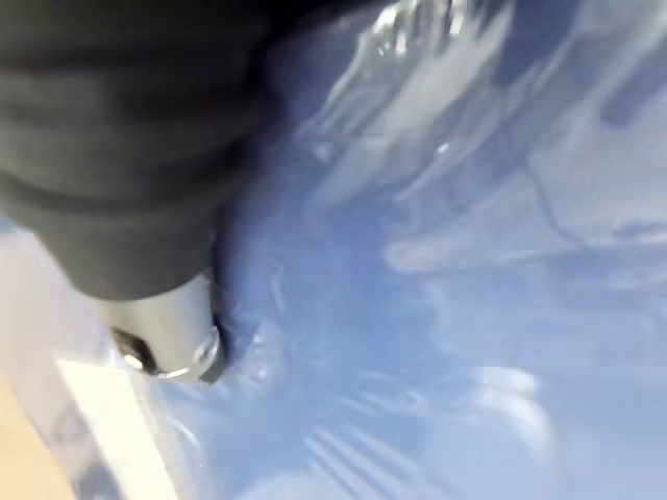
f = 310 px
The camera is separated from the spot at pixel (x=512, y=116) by 14.6 cm.
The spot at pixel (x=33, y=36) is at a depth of 10.2 cm.
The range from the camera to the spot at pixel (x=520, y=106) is 14.4 cm.
